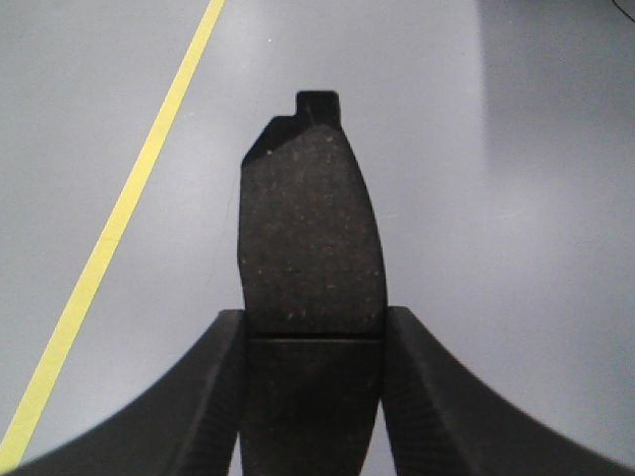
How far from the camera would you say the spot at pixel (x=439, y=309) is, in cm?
121.4

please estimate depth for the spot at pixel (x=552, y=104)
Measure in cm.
161.5

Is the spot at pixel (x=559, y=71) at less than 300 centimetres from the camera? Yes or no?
yes

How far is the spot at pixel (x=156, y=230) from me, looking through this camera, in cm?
133.8

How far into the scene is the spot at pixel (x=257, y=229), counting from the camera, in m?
0.121

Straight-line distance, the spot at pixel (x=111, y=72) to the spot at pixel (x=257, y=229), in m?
1.814

